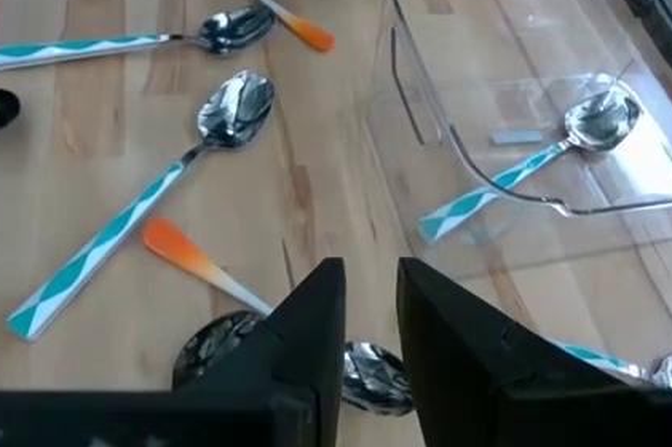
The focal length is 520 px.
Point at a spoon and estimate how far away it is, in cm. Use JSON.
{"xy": [237, 109], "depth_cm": 32.3}
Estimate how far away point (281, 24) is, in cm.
40.0
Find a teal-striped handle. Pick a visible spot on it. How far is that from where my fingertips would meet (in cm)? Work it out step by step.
Where the fingertips would meet: at (382, 284), depth: about 10.9 cm
Teal-striped handle: at (42, 305), depth: about 25.6 cm
Ahead = object depth - fingertip depth = 25.6 - 10.9 = 14.7 cm
Right of the fingertips: about -15.4 cm
Down from the fingertips: about 3.6 cm
Total distance = sqrt(ahead^2 + right^2 + down^2) = sqrt(14.7^2 + (-15.4)^2 + 3.6^2) = 21.6 cm
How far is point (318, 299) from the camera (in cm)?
8.3
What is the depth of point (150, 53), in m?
0.362
